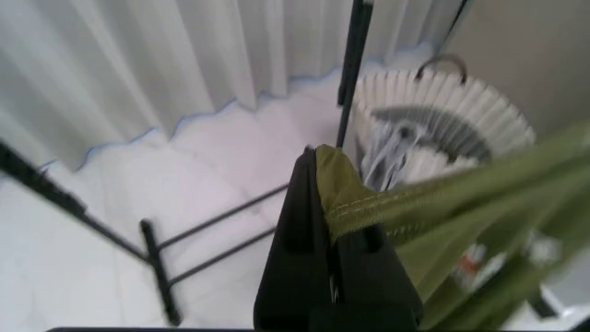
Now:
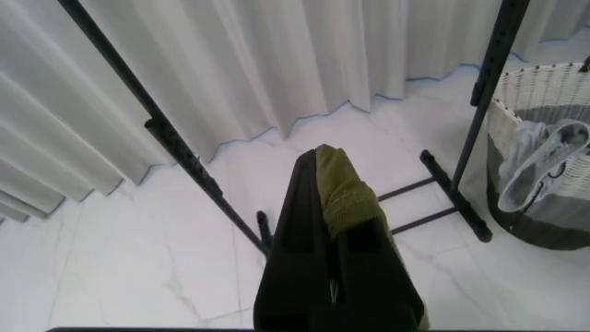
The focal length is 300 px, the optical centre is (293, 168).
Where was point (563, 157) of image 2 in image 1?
[403, 151]
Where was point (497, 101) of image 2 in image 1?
[358, 103]
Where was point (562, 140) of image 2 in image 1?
[403, 137]
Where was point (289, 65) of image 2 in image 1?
[167, 60]
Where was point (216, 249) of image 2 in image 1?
[91, 270]
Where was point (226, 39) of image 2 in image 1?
[84, 28]
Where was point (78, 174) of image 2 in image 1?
out of view
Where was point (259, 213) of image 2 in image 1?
[143, 221]
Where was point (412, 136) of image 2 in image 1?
[296, 133]
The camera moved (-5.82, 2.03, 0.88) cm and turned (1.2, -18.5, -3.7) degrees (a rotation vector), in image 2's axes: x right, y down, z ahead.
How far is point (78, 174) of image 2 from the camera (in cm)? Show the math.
In image 1: out of view, so can't triangulate
Depth by eye ≈ 141.3 cm
